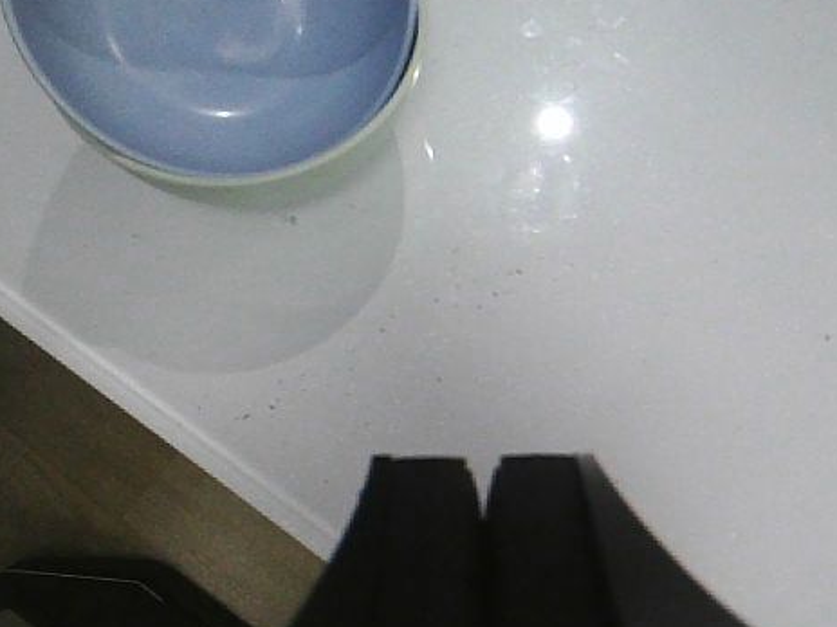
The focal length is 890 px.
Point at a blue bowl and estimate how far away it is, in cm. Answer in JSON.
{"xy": [217, 24], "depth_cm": 35.2}
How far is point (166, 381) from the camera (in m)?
0.324
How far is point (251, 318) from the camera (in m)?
0.334
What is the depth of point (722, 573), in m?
0.305
